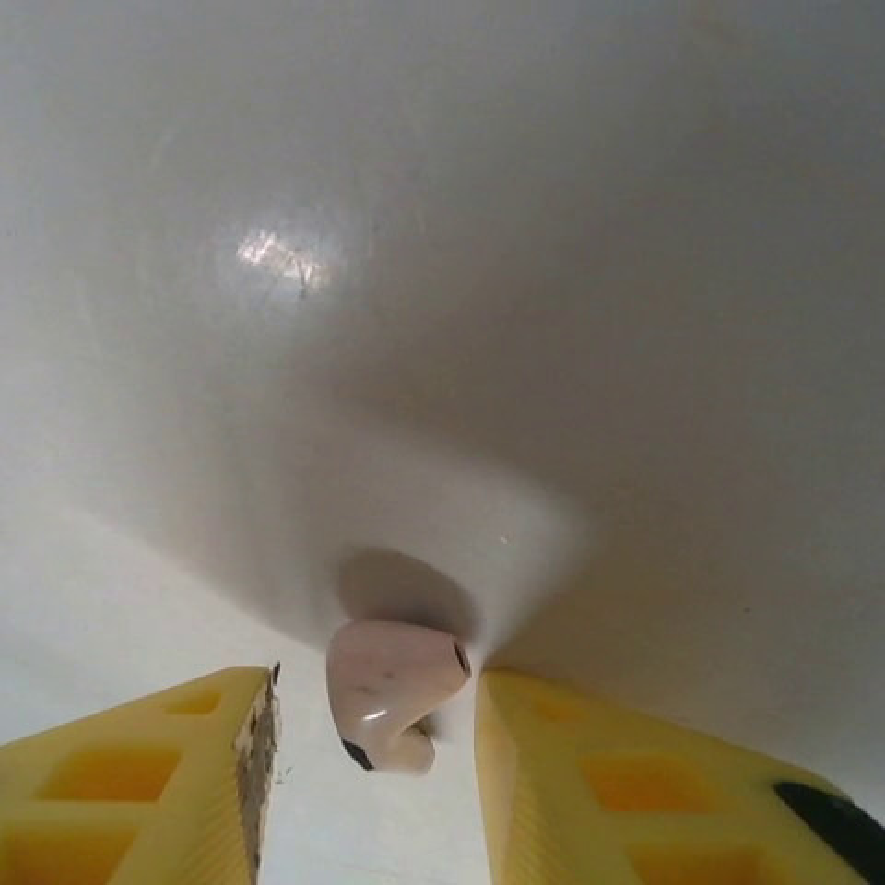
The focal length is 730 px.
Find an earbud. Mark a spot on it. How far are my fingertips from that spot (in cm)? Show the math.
Where the fingertips would meet: at (375, 701), depth ≈ 9.4 cm
Earbud: at (395, 672), depth ≈ 8.0 cm
Forward = object depth - fingertip depth = 8.0 - 9.4 = -1.4 cm
Right of the fingertips ≈ 0.2 cm
Down from the fingertips ≈ -0.8 cm
Total distance = sqrt(forward^2 + right^2 + down^2) = sqrt((-1.4)^2 + 0.2^2 + (-0.8)^2) = 1.6 cm
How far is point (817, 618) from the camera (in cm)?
6.7
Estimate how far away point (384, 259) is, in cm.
6.0
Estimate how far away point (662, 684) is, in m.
0.080
